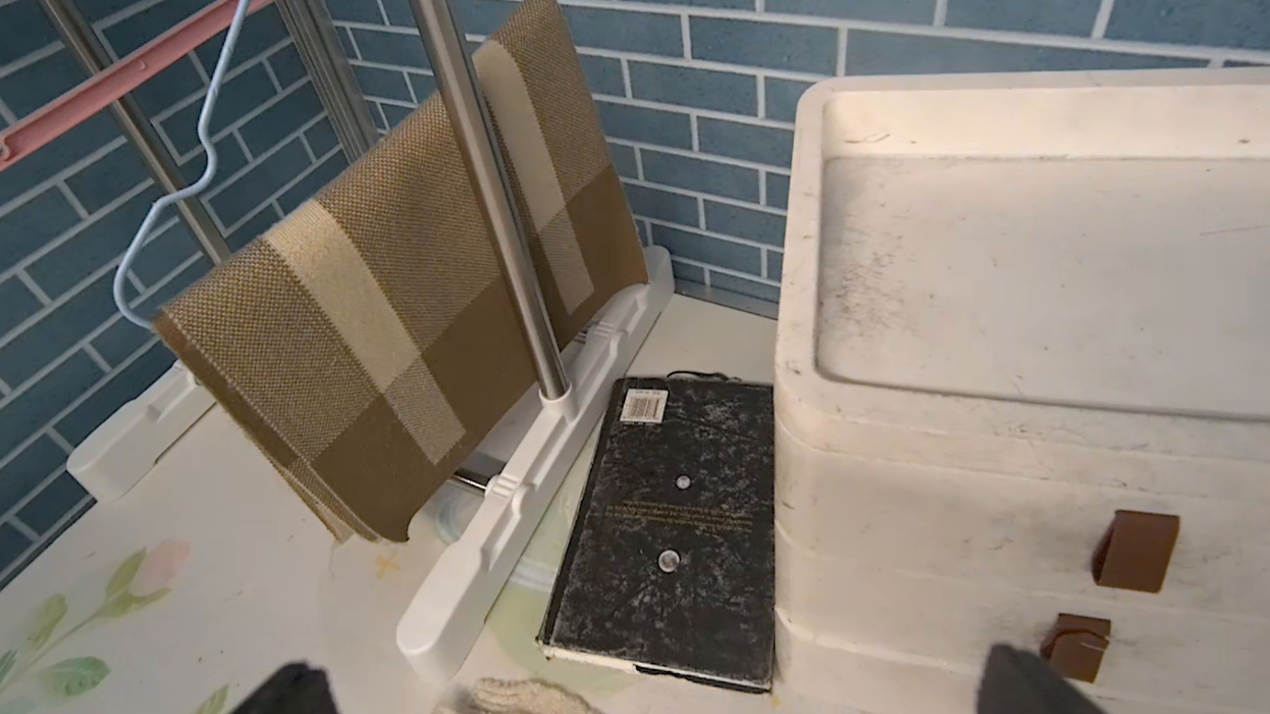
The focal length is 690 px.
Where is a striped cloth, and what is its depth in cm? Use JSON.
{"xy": [354, 342], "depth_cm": 37.2}
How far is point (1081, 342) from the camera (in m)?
0.285
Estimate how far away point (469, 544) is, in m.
0.478
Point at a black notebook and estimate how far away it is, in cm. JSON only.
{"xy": [659, 602], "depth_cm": 46.0}
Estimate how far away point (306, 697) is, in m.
0.087
